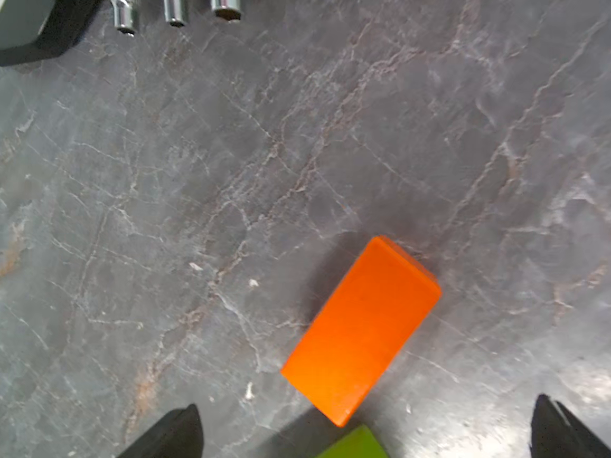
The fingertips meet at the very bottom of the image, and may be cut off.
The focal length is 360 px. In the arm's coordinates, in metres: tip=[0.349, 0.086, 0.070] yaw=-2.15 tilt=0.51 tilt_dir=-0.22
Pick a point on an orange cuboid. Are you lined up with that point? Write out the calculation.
Orange cuboid: at (360, 330)
Spot straight below the gripper: (395, 362)
Error right in the image ≈ -0.010 m
Error up in the image ≈ 0.020 m
Image right, in the arm's axes = (cos(yaw), sin(yaw)) = (cos(-2.15), sin(-2.15)) = (-0.547, -0.837)
Image up, in the arm's axes = (-sin(yaw), cos(yaw)) = (0.837, -0.547)
Move = error right × image right + error up × image up = -0.010 × (-0.547, -0.837) + 0.020 × (0.837, -0.547) = (0.022, -0.003) m
Target = tip + move = (0.349, 0.086) + (0.022, -0.003) = (0.371, 0.083) m
Length of the move = √(0.022² + (-0.003)²) = 0.022 m
Lined up (within 0.02 m)? 0.022 ≥ 0.02, so no
